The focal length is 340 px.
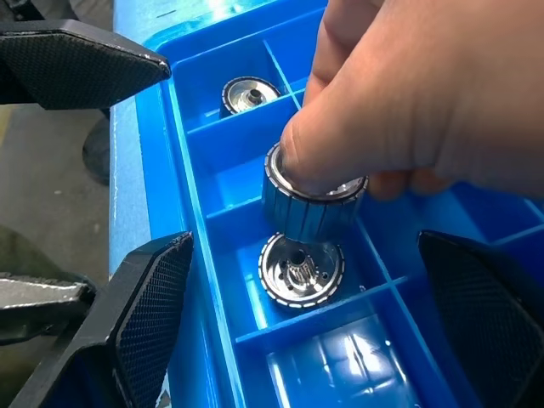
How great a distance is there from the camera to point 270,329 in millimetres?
106

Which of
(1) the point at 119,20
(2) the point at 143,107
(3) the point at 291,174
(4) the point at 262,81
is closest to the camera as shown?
(3) the point at 291,174

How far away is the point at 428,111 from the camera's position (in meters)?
0.06

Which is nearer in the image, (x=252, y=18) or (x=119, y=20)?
(x=252, y=18)

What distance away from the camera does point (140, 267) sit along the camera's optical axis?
0.242ft

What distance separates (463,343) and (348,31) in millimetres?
96

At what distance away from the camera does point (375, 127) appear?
69 mm

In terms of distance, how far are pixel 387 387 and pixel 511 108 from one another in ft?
0.36

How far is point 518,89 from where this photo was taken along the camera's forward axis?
0.172ft

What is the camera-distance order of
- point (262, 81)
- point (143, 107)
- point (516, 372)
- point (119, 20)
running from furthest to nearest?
point (119, 20), point (262, 81), point (143, 107), point (516, 372)

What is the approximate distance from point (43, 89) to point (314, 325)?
11.5 cm

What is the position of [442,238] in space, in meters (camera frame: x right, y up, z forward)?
(0.048, -0.009, 0.092)

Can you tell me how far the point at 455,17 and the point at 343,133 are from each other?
28 mm

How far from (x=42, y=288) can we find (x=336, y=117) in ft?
0.23

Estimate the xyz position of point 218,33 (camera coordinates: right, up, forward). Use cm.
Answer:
(-2.6, 9.2, 17.9)

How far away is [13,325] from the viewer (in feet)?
0.21

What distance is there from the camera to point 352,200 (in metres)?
0.10

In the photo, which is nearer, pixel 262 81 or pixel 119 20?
pixel 262 81

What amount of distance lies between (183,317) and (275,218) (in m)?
0.04

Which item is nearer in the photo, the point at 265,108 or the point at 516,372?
the point at 516,372

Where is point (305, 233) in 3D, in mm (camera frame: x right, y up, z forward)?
(13, -10, 113)

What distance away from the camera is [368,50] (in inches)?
2.62

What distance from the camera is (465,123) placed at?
60 millimetres
